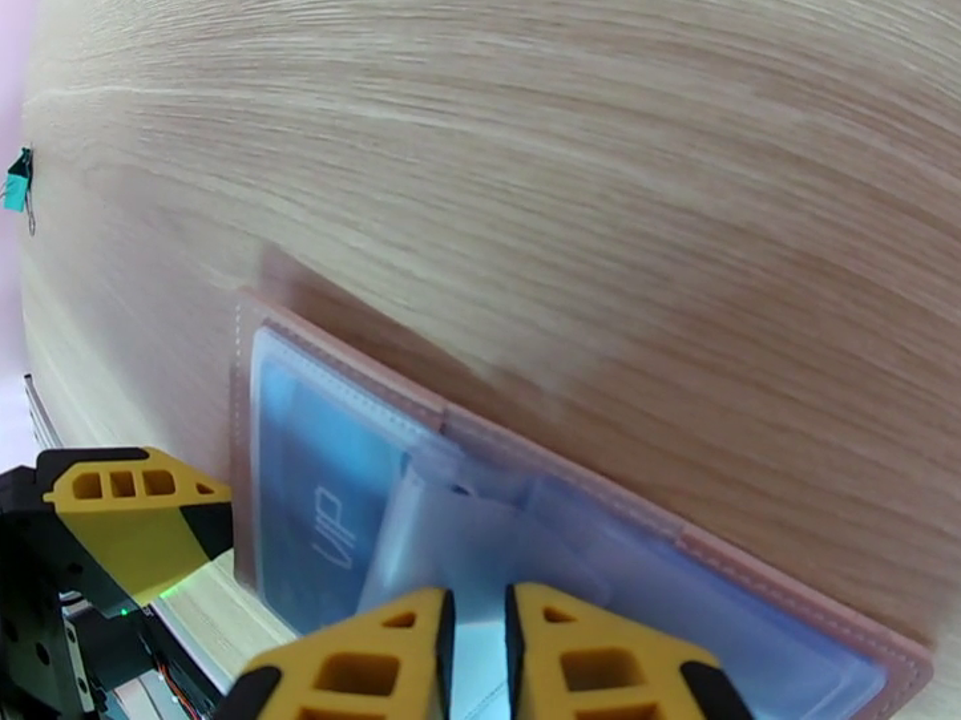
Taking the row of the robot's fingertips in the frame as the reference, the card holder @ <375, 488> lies above it.
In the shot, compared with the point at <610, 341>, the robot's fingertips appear lower.
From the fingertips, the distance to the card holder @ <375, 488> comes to 3.0 centimetres.
